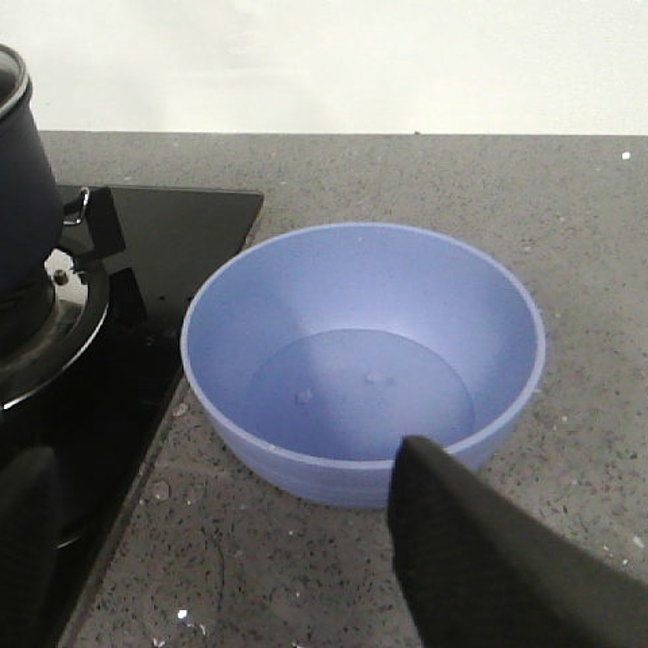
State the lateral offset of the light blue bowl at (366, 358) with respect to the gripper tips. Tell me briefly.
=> Just about 7.4 centimeters right.
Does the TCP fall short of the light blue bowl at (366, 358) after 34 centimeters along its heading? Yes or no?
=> No.
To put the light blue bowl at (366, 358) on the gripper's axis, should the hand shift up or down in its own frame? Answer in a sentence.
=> Shift down.
